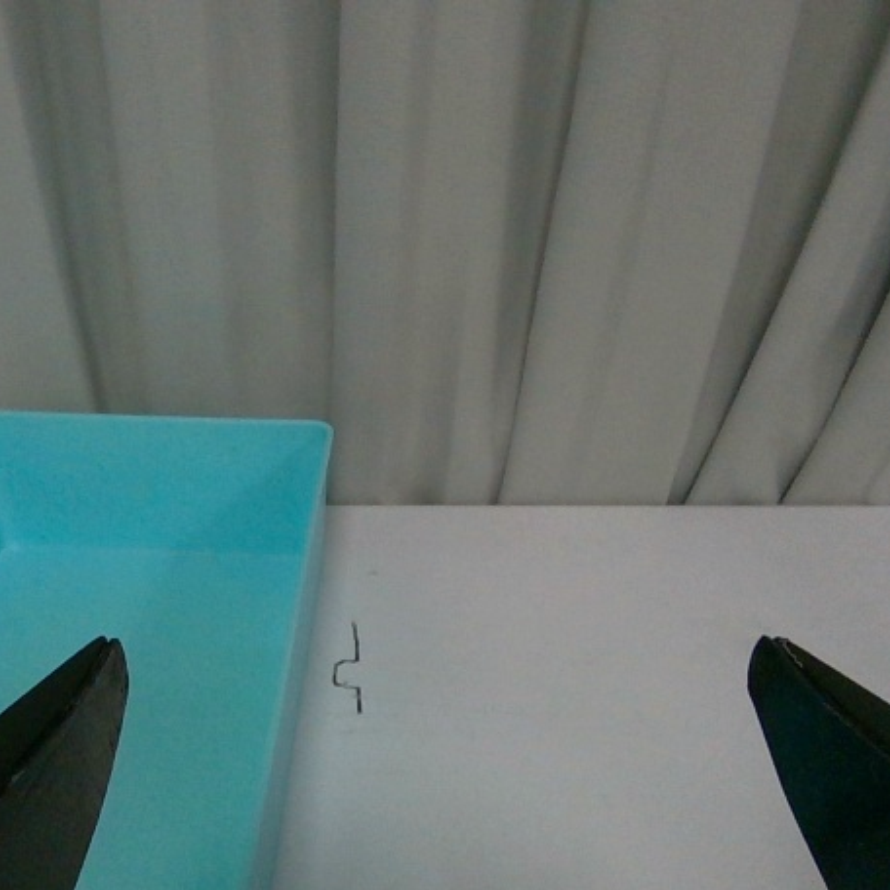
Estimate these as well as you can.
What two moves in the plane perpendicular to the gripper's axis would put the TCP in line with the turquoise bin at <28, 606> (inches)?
Move the gripper 8.5 inches left and 9.6 inches down.
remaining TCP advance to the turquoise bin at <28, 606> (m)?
It's 0.306 metres.
